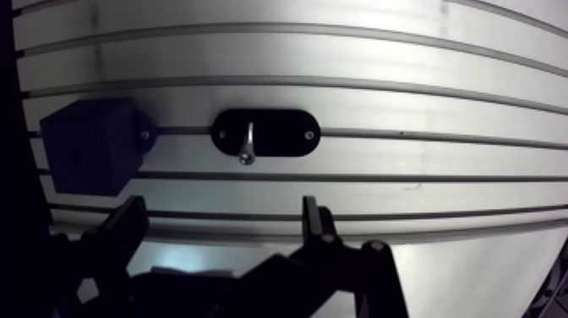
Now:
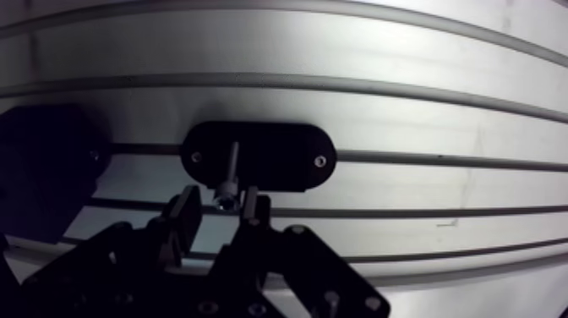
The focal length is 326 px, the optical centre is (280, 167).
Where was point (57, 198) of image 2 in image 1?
[119, 163]
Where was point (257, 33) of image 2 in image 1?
[264, 48]
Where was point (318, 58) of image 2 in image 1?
[305, 64]
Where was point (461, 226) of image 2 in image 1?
[425, 190]
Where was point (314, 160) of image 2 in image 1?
[304, 134]
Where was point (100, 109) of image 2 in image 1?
[150, 102]
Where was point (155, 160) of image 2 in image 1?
[191, 139]
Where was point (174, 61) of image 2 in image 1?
[207, 67]
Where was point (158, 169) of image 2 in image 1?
[193, 146]
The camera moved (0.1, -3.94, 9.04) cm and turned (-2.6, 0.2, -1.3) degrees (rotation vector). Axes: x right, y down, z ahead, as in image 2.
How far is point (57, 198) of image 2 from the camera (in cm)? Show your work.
Match in image 1: (119, 163)
Lens distortion: too large to triangulate
Estimated depth ≈ 17.7 cm
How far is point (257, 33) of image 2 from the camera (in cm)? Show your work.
Match in image 1: (264, 48)
Lens distortion: too large to triangulate
Estimated depth ≈ 18.4 cm
